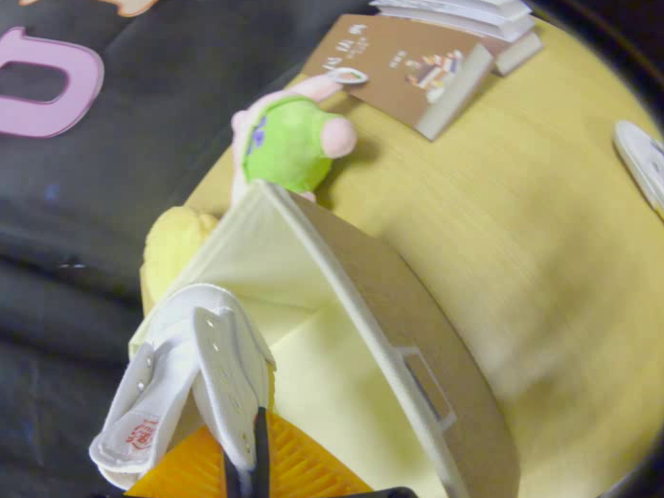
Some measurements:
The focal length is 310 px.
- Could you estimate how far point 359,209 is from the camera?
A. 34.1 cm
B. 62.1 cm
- A. 34.1 cm
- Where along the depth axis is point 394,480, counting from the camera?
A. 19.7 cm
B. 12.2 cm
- A. 19.7 cm
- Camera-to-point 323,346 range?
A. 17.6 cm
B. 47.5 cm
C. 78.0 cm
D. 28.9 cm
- D. 28.9 cm
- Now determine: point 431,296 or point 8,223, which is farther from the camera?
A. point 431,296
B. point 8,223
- B. point 8,223
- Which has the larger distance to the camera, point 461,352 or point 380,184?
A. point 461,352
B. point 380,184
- B. point 380,184
